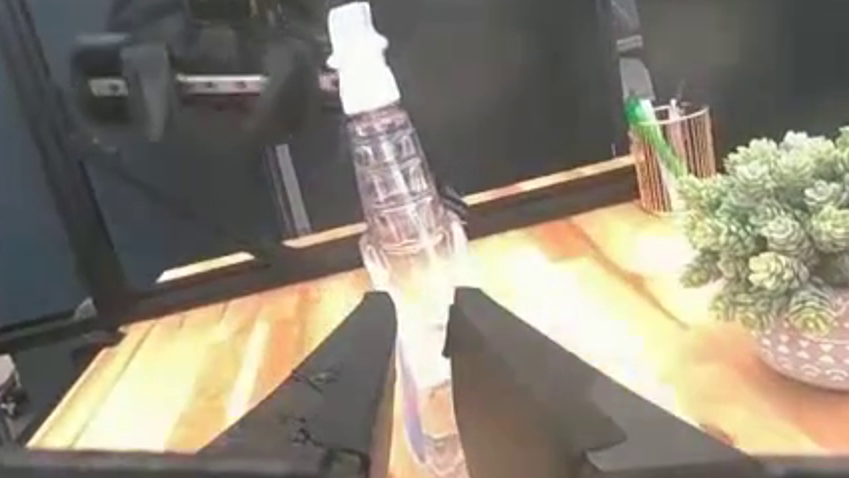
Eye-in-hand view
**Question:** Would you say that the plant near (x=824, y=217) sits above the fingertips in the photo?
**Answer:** yes

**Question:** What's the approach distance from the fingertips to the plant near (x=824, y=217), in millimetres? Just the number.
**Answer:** 205

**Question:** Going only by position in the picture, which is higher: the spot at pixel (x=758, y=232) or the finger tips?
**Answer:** the spot at pixel (x=758, y=232)

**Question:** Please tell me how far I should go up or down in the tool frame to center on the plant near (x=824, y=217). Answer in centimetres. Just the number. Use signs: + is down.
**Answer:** +6.4

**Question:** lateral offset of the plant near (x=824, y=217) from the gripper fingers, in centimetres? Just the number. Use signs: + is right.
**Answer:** +22.4

